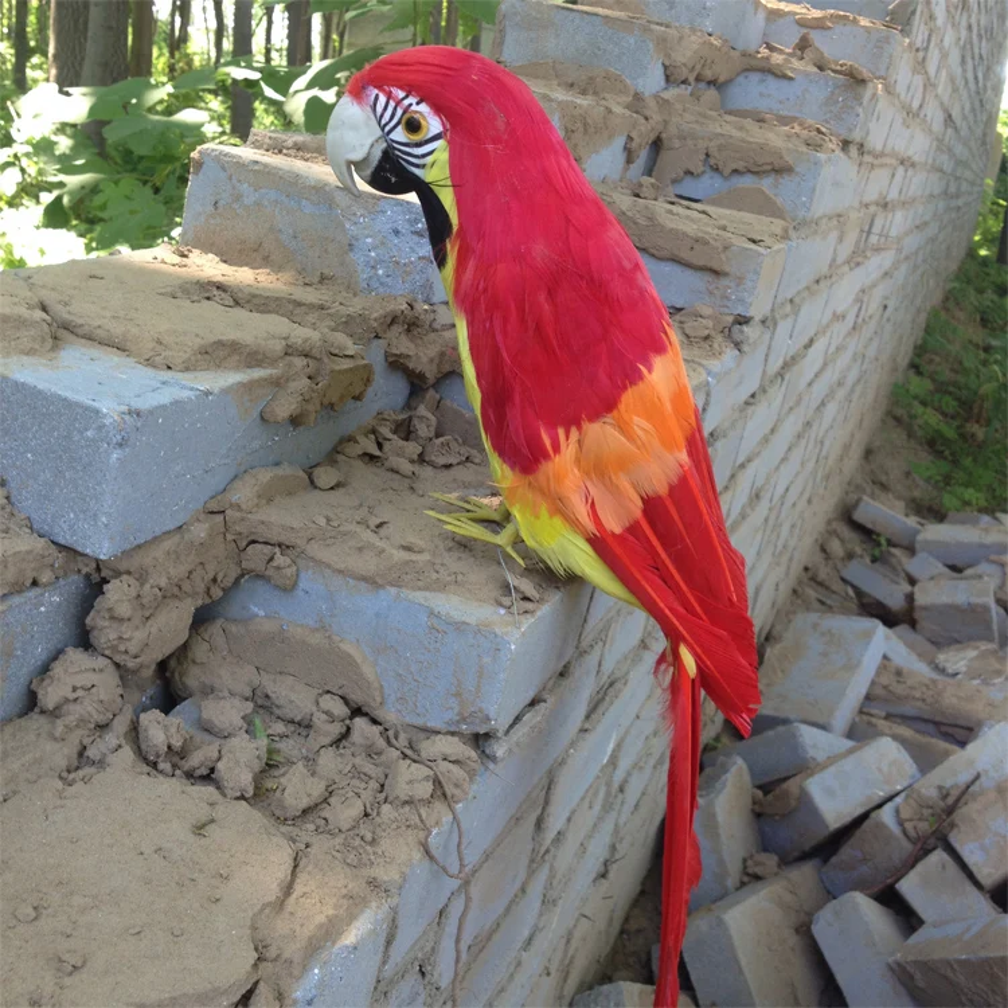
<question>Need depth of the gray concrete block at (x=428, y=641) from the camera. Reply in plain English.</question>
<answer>About 68.3 cm.</answer>
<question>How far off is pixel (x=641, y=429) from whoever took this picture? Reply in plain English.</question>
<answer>About 68.7 cm from the camera.</answer>
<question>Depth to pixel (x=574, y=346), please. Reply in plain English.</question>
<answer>The camera is 67.6 cm from pixel (x=574, y=346).</answer>
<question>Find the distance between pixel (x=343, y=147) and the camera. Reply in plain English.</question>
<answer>About 69.9 cm from the camera.</answer>
